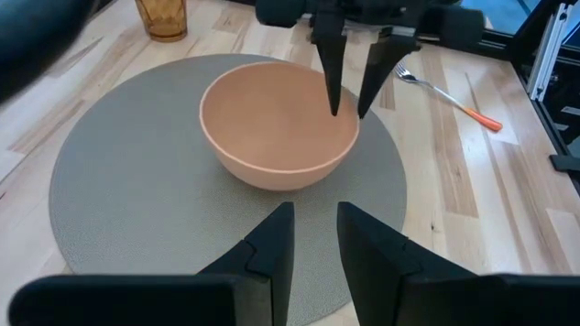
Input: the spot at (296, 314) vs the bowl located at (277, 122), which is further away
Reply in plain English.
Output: The bowl located at (277, 122).
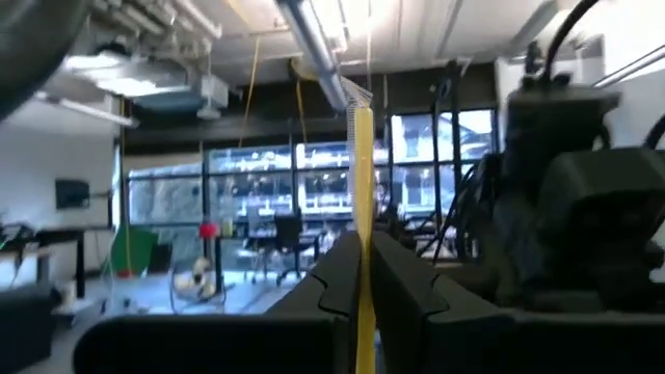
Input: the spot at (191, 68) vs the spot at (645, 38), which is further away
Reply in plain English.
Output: The spot at (191, 68).
